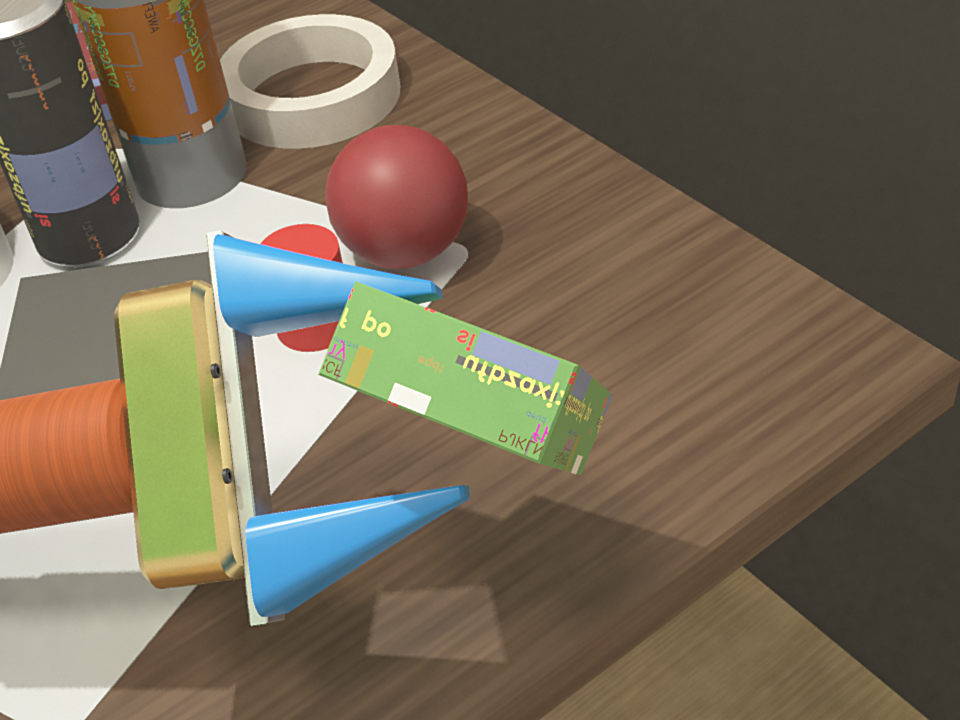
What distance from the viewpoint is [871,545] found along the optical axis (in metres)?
1.04

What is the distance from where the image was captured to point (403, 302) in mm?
378

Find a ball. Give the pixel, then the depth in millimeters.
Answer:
(396, 196), 578 millimeters

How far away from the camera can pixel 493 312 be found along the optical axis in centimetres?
59.9

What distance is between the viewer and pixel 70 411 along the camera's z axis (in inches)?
16.63

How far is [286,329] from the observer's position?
43.9 cm

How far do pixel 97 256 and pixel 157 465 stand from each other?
0.26 m

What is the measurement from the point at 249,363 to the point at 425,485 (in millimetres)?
119

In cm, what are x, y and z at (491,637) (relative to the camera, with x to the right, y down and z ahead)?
(0.4, 10.0, 47.3)

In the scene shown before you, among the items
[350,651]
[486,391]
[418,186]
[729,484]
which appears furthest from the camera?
[418,186]

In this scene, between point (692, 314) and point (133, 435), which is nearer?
point (133, 435)

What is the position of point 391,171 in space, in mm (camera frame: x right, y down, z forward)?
(-39, -84, 579)

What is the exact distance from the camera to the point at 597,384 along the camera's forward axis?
409 millimetres

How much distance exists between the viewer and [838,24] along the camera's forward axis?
0.79 meters

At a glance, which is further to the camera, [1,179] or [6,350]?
[1,179]

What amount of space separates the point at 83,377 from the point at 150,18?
169 millimetres

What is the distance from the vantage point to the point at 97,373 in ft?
1.92

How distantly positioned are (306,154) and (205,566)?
0.34 m
